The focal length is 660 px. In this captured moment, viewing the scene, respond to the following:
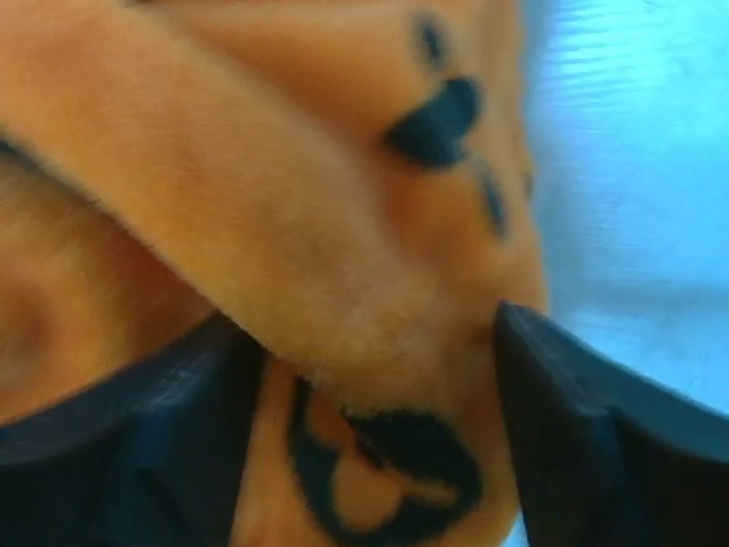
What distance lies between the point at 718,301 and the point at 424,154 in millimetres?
125

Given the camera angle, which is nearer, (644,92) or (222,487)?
(222,487)

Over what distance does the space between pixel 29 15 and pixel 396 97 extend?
2.62 inches

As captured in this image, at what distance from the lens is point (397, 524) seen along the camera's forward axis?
0.132 m

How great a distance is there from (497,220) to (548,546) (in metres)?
0.060

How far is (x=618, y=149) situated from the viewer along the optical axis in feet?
0.652

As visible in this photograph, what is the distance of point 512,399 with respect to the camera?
0.130 m

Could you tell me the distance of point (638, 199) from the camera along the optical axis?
200 mm

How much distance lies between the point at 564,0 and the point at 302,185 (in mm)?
128

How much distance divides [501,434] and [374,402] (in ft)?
0.105

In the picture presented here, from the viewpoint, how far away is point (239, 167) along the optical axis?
0.364ft

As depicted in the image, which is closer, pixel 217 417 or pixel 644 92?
pixel 217 417

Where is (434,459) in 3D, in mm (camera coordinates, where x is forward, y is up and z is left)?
(130, -36, -14)

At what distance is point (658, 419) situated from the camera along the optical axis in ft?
0.267

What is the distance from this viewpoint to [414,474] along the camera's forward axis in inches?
5.14

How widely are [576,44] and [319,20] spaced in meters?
0.104

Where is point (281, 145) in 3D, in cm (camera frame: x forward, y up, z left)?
(11.3, 2.2, 1.4)

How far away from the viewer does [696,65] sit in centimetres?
18.6

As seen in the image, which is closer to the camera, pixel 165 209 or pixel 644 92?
pixel 165 209

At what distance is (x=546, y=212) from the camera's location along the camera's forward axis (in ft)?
0.688

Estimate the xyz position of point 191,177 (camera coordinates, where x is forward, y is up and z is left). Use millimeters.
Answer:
(110, 16, 29)
